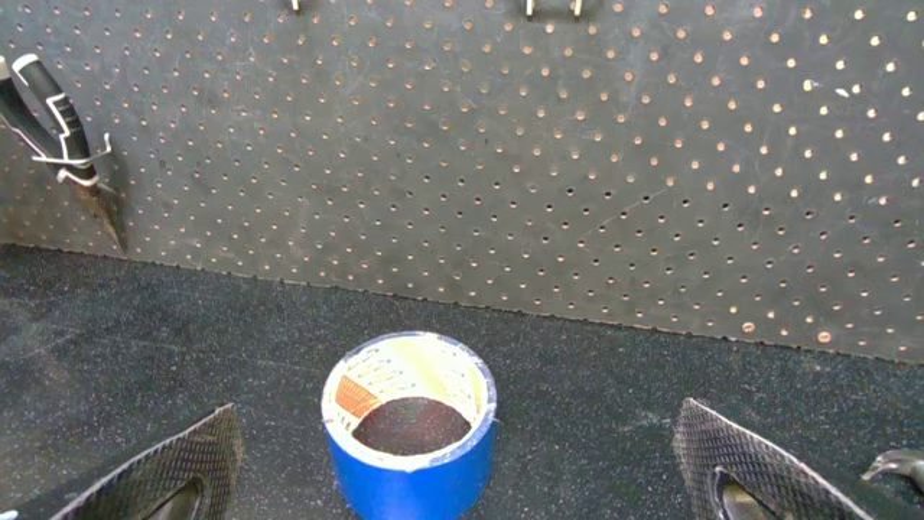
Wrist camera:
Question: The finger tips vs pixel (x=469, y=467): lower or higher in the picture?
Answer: In the picture, the finger tips appear higher than pixel (x=469, y=467).

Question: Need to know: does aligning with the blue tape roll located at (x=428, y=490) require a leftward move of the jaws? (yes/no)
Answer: yes

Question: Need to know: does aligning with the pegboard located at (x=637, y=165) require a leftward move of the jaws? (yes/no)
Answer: no

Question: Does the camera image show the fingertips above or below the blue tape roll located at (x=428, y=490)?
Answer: The fingertips appear above the blue tape roll located at (x=428, y=490) in the camera image.

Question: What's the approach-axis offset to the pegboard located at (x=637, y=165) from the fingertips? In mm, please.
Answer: The pegboard located at (x=637, y=165): 232 mm.

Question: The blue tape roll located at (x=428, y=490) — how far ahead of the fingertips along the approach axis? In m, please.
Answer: Roughly 0.047 m.

